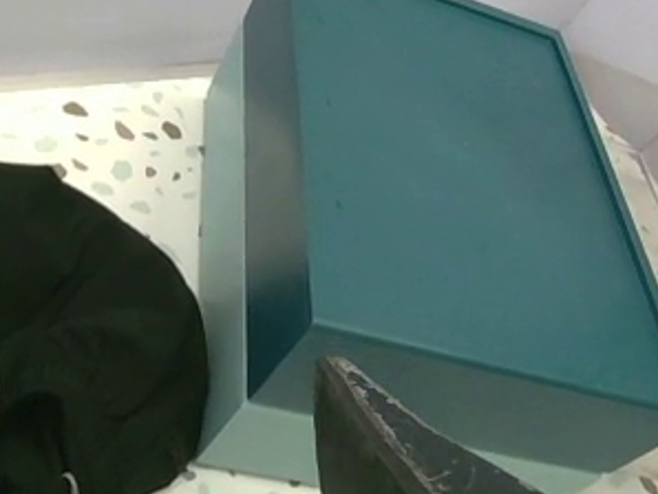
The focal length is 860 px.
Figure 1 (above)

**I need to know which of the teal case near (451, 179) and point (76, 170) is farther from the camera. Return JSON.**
{"estimate": "point (76, 170)"}

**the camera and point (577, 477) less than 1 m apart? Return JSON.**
{"estimate": true}

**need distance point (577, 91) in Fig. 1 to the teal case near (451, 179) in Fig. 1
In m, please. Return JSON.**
{"estimate_m": 0.18}

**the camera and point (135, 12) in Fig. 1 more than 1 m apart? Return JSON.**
{"estimate": false}

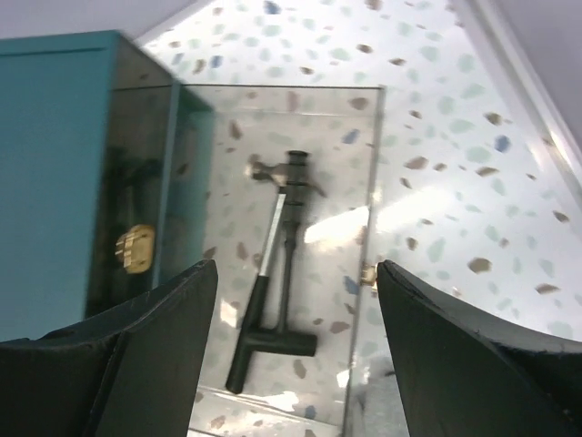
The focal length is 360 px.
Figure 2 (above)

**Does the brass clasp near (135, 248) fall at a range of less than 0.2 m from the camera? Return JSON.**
{"estimate": false}

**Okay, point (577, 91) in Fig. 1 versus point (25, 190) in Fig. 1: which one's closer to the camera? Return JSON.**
{"estimate": "point (25, 190) in Fig. 1"}

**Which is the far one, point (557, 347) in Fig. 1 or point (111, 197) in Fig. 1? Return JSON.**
{"estimate": "point (111, 197) in Fig. 1"}

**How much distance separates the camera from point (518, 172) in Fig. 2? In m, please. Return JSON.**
{"estimate_m": 0.34}

